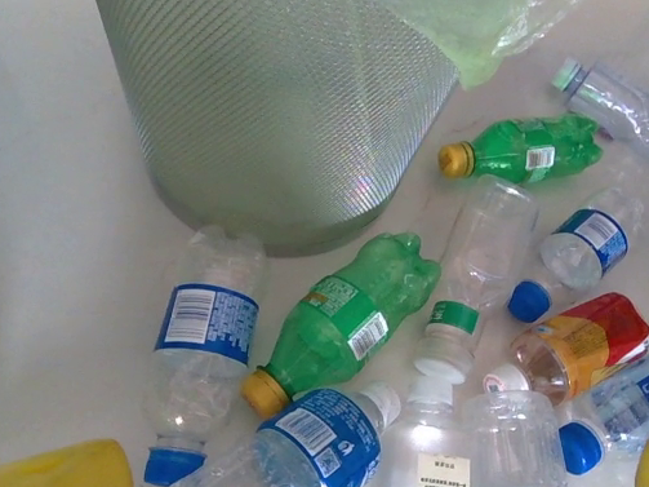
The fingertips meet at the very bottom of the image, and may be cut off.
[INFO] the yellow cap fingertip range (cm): 22.1
